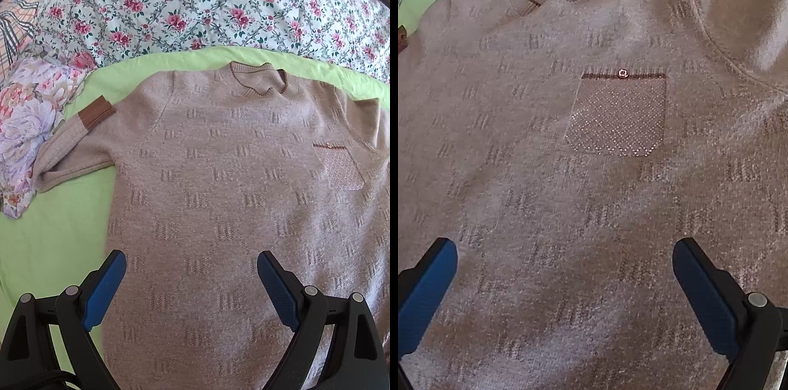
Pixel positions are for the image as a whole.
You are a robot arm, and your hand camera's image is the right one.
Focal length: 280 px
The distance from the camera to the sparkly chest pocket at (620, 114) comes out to 199 mm.
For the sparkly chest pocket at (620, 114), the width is 69 mm.
